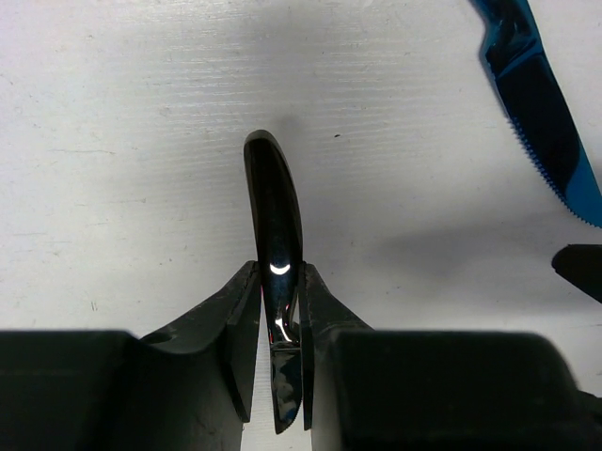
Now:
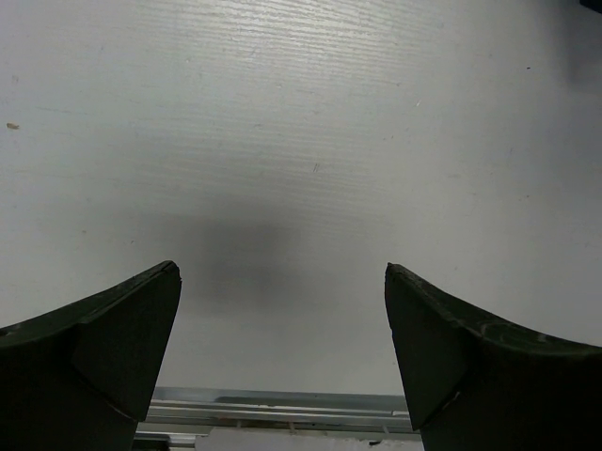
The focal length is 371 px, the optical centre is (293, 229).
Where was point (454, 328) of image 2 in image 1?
on the gripper
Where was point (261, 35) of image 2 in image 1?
out of view
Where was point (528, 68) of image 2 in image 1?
[335, 135]
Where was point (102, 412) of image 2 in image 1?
on the gripper
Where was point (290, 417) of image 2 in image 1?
out of view
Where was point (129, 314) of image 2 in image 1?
on the gripper
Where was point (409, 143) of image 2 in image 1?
[196, 262]
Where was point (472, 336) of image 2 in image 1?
on the gripper
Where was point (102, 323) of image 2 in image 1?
on the gripper
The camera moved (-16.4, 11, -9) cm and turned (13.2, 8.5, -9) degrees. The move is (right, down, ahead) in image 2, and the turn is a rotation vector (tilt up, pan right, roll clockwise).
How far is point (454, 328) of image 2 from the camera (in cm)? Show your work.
Match in image 1: it moves with the camera, so can't triangulate
Depth by eye ≈ 8.3 cm
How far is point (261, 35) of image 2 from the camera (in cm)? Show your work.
Match in image 1: out of view, so can't triangulate
Depth by eye ≈ 23.0 cm
